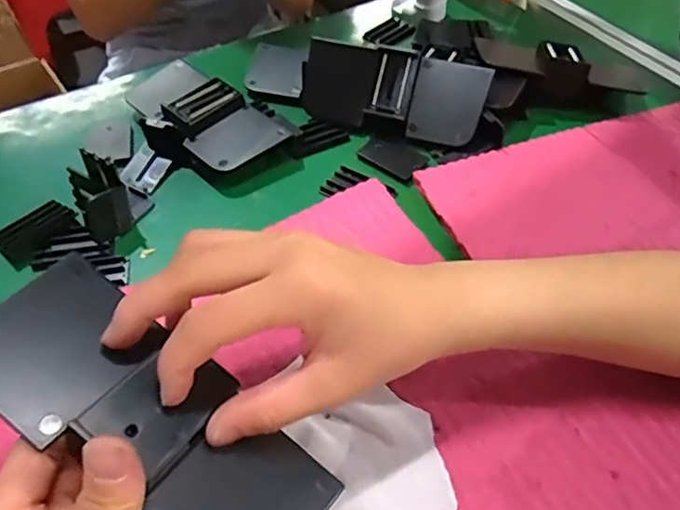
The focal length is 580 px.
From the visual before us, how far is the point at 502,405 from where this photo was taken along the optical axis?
34.6 centimetres

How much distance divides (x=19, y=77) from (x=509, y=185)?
1.228m

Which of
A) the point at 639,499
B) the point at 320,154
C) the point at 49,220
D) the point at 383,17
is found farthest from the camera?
the point at 383,17

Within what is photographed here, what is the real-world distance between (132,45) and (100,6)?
0.144 m

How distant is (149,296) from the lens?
0.792 feet

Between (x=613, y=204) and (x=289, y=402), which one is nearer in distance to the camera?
(x=289, y=402)

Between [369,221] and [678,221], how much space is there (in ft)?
0.798

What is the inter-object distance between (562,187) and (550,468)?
9.24 inches

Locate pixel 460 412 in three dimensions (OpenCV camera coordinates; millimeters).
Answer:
(72, 94, 342)

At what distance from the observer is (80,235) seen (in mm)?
437

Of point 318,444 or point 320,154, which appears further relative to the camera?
point 320,154

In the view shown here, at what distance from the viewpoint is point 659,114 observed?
1.744 feet

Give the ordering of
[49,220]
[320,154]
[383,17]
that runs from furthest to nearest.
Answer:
1. [383,17]
2. [320,154]
3. [49,220]

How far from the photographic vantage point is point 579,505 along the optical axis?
1.008 ft

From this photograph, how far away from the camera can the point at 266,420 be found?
24.1 cm

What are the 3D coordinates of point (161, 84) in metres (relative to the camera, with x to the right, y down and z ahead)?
(-0.163, -0.157, 0.537)

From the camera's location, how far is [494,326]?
10.58 inches

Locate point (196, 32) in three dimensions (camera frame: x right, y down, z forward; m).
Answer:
(-0.214, -0.335, 0.876)

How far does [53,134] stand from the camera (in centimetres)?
51.4

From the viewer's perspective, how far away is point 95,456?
20.6 cm

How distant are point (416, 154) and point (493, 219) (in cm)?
9.8

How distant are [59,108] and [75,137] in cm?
4.5

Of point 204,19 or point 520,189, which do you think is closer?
point 520,189
